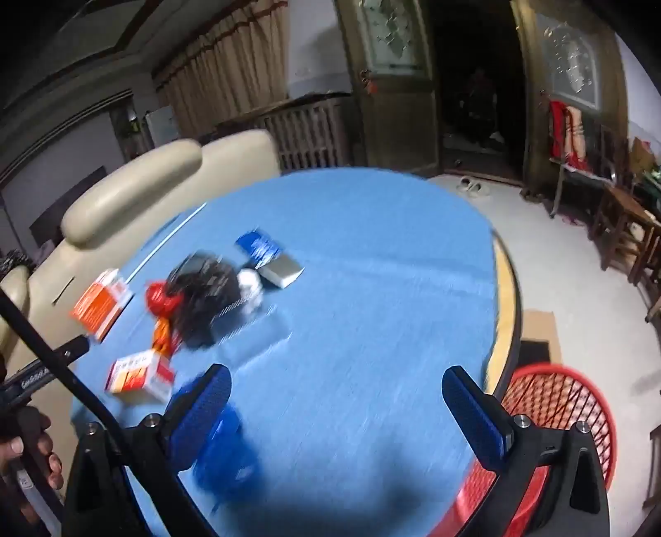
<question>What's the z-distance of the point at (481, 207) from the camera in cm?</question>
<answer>roughly 162.4 centimeters</answer>
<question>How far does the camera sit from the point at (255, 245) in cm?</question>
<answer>roughly 32.1 centimeters</answer>
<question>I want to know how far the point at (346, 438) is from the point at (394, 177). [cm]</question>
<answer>roughly 57.5 centimeters</answer>
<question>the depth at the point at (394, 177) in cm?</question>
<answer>roughly 57.1 centimeters</answer>
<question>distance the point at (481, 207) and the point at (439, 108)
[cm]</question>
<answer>roughly 101.7 centimeters</answer>
